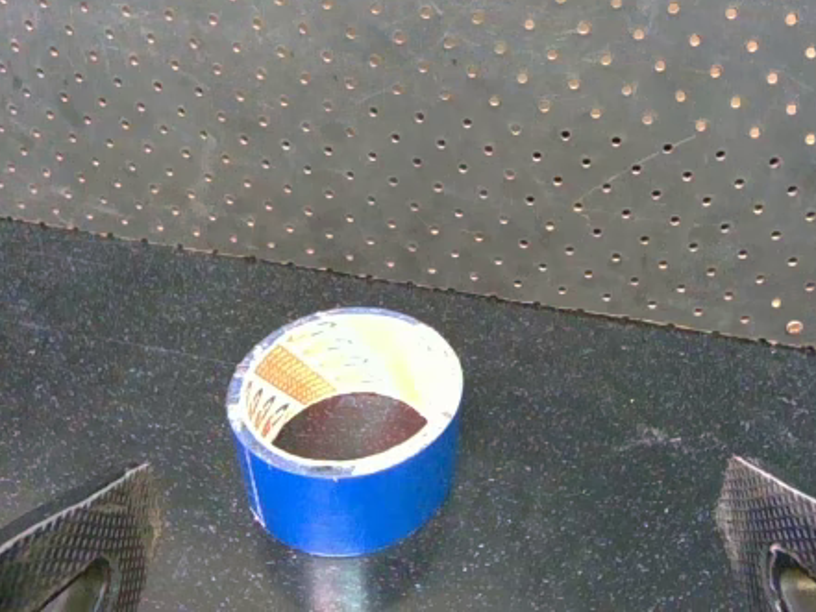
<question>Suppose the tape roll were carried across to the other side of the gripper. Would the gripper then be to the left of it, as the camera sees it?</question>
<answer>Yes.</answer>
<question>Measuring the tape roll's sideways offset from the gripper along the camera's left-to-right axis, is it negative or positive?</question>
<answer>Negative.</answer>
